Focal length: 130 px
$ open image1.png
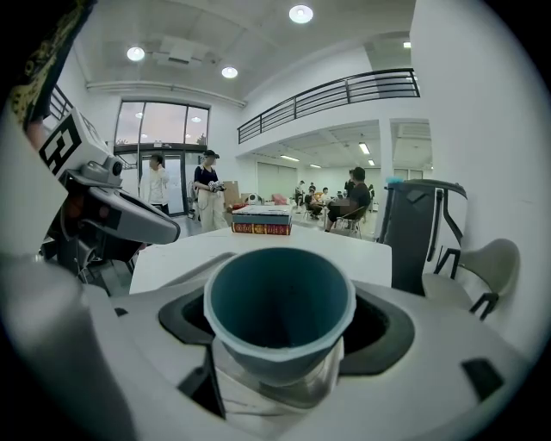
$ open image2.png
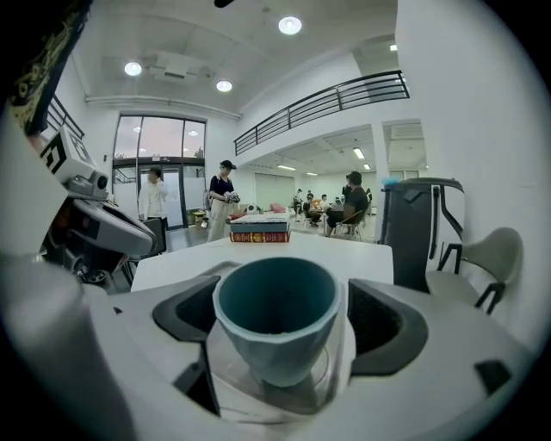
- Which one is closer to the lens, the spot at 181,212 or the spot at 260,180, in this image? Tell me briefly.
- The spot at 181,212 is the nearer one.
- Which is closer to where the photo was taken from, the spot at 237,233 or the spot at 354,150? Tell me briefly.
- That's the spot at 237,233.
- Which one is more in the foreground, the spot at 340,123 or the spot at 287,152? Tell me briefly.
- The spot at 340,123 sits closer.
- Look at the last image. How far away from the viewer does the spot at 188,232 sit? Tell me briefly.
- Around 4.04 m.
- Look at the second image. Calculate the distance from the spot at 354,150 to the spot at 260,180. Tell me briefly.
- Just about 4.02 m.
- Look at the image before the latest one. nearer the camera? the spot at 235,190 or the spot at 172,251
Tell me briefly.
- It looks like the spot at 172,251 is nearer.
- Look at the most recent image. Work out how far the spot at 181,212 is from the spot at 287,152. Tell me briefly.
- ~4.51 m
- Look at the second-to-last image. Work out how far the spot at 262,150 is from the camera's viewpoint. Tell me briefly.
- Approximately 4.74 m.
